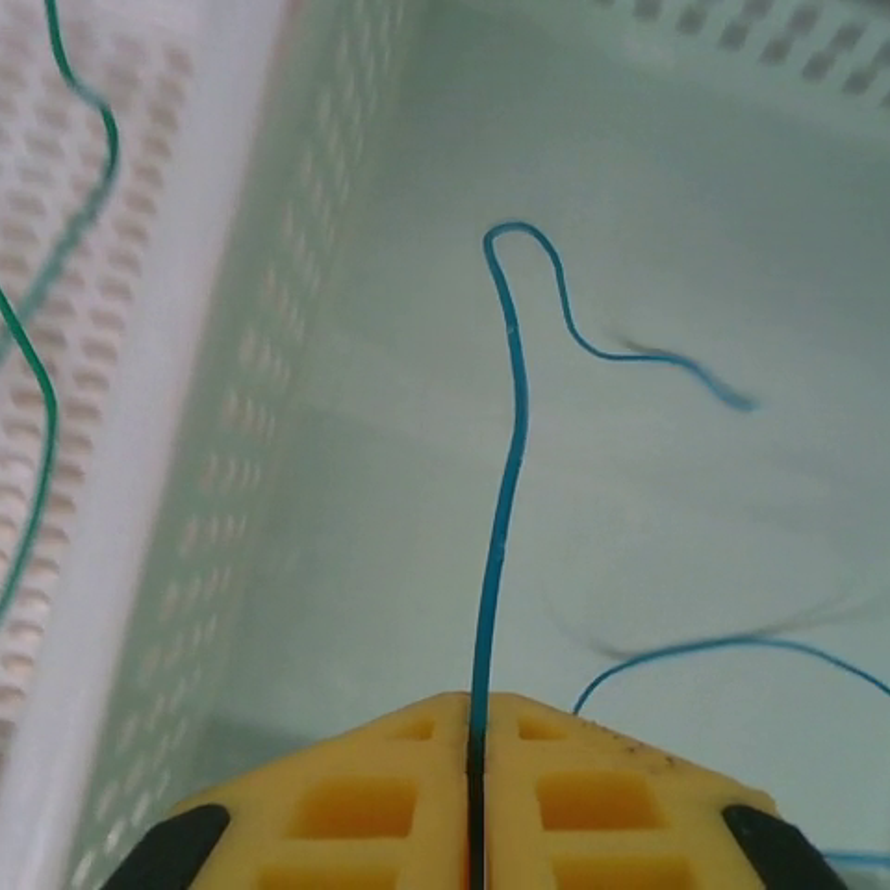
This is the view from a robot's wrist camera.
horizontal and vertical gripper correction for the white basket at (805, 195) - 11.6 cm to the right / 4.3 cm up.
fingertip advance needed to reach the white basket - 19.9 cm.
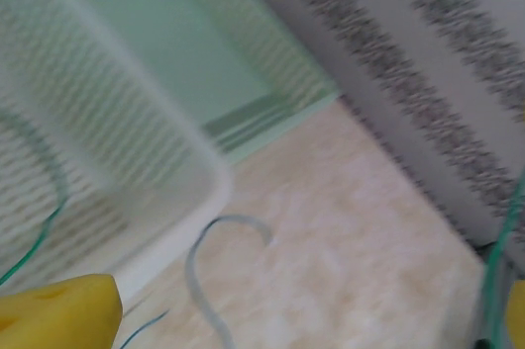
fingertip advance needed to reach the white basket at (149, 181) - 21.7 cm.
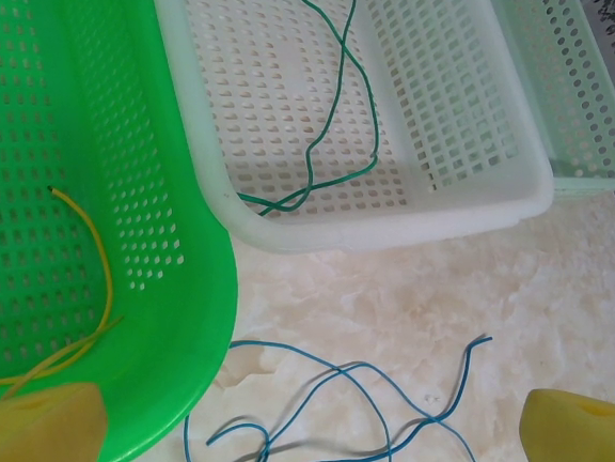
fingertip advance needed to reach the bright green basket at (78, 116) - 18.8 cm.
